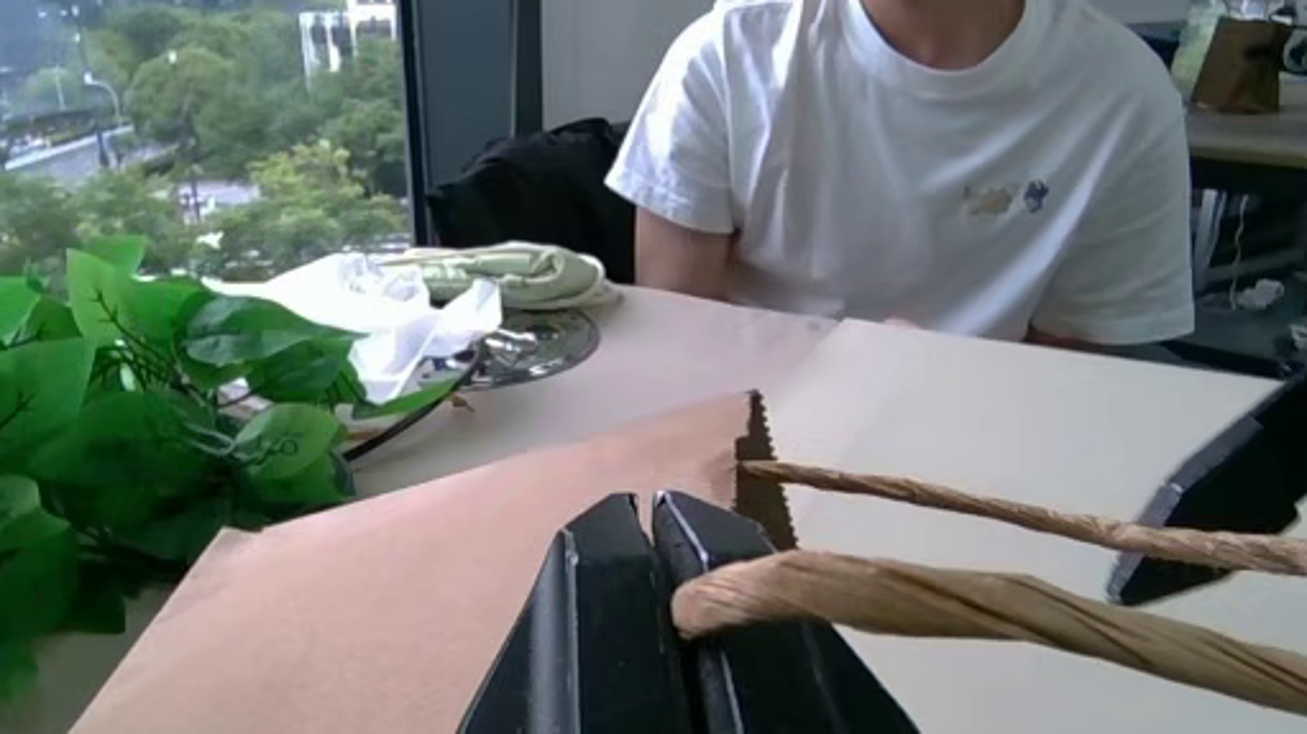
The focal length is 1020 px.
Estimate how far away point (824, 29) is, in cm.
84.9
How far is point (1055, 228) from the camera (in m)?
0.844
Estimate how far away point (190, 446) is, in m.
0.412
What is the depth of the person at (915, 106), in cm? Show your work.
Physical size ≈ 46.1 cm
Endpoints: (638, 106), (1182, 106)
Size in pixels = 1182 - 638 = 544 px
Depth = focal length · physical size / size in pixels = 1020 · 46.1 / 544 = 86.4 cm
